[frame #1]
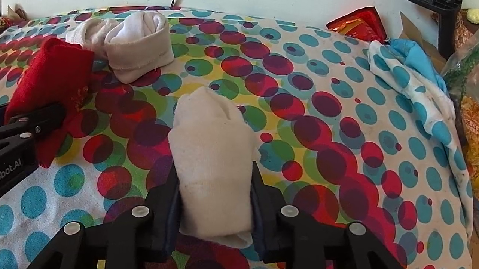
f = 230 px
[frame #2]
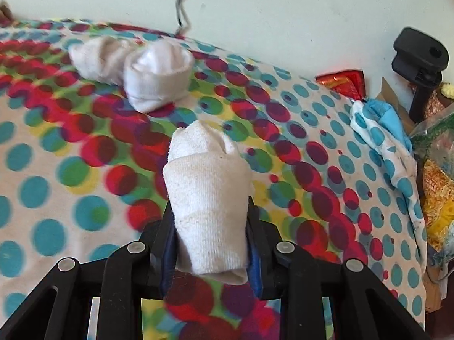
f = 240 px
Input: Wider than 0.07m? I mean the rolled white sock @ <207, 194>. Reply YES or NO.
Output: NO
